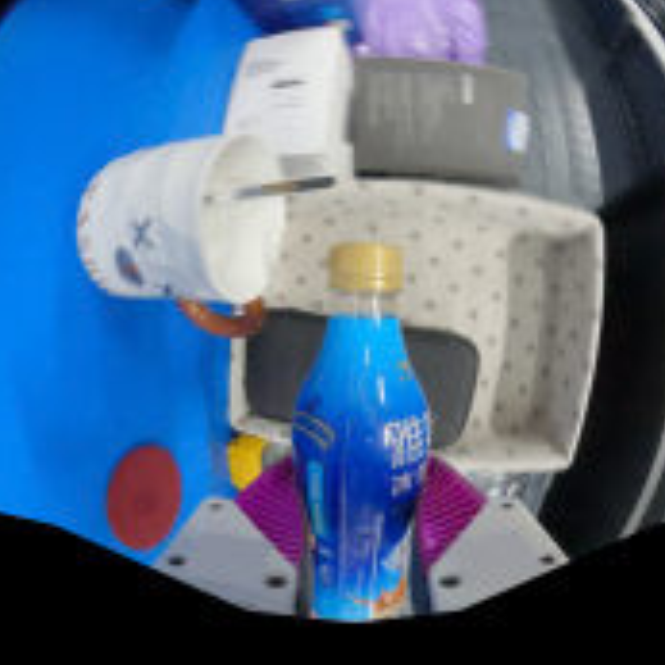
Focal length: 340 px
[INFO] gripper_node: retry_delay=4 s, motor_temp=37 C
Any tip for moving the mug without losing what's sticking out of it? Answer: Keep it level and move slowly.
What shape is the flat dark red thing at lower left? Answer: It's a round disc, looking a bit oval from this angle.
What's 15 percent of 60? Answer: It's 9.
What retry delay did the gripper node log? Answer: The logged retry delay was 4 s.
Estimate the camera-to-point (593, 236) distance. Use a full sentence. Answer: The camera is separated from point (593, 236) by 23.2 centimetres.
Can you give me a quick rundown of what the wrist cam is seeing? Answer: The gripper is at a blue bottle, with an open patterned bin behind it holding a dark item. A white mug with a brown handle sits to the left over a blue surface, and there are white and grey boxes at the back. A purple item is visible at the top.
